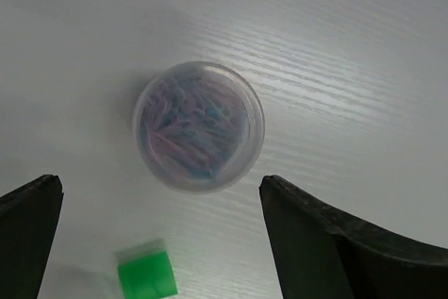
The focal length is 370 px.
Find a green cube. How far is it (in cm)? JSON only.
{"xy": [147, 276], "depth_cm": 21.3}
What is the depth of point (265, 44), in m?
0.21
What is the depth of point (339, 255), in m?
0.08
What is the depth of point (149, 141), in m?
0.17
